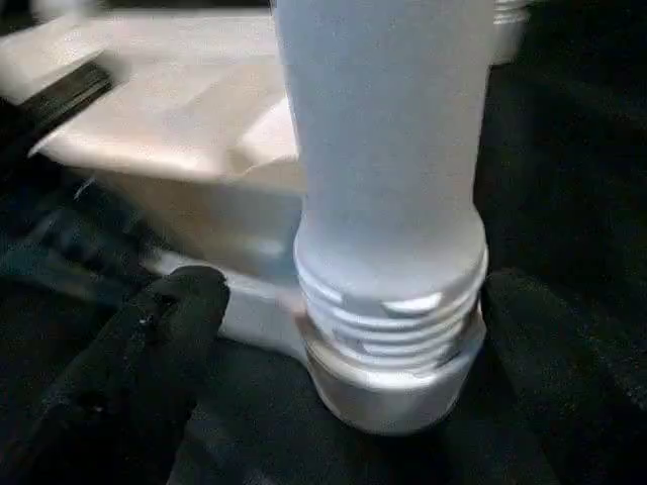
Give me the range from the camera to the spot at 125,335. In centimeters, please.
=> Somewhere near 6.4 centimetres.
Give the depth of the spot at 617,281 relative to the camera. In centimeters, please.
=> Looks like 18.4 centimetres.
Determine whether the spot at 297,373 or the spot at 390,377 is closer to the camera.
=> The spot at 390,377, it seems.
